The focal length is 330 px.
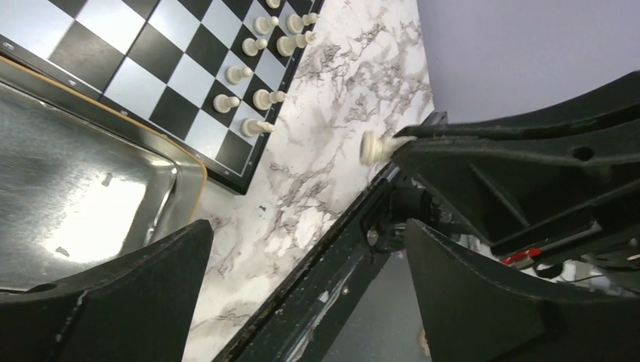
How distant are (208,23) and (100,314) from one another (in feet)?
0.863

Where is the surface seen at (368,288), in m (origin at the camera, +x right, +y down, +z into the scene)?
(0.075, 0.170, 0.535)

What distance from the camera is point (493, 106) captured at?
0.691m

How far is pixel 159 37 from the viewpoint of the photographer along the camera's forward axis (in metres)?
0.242

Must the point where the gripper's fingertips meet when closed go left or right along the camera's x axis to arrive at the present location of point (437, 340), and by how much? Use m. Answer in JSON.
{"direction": "right", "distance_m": 0.046}

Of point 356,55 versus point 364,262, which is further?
point 364,262

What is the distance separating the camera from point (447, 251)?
102mm

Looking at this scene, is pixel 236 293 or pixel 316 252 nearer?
pixel 236 293

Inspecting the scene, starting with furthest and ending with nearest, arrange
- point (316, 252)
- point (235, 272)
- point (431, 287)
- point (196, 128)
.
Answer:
point (316, 252) → point (235, 272) → point (196, 128) → point (431, 287)

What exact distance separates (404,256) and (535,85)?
41.7 cm

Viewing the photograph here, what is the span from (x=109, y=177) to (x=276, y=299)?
22.3 centimetres

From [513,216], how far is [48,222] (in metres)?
0.279

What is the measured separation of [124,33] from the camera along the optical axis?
224 mm

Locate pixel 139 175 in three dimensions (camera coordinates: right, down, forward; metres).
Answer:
(-0.141, -0.007, 0.249)

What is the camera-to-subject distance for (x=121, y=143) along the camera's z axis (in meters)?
0.238

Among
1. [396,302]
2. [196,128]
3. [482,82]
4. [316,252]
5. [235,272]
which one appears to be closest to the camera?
[196,128]

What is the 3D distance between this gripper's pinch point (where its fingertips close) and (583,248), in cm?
13.7

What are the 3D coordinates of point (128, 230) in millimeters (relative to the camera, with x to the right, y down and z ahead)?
(-147, 34, 246)

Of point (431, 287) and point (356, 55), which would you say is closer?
point (431, 287)

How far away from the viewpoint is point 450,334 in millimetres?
99

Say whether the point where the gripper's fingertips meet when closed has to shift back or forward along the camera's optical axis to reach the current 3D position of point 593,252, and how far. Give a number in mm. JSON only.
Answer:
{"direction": "forward", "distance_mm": 28}

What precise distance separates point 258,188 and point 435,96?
0.554m

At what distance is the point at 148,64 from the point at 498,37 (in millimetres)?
629

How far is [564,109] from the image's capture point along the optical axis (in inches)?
6.38

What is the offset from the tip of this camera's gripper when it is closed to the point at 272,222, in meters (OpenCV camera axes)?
(-0.049, 0.024, 0.217)

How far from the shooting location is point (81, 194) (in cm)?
22.1

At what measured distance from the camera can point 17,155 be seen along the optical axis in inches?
7.70
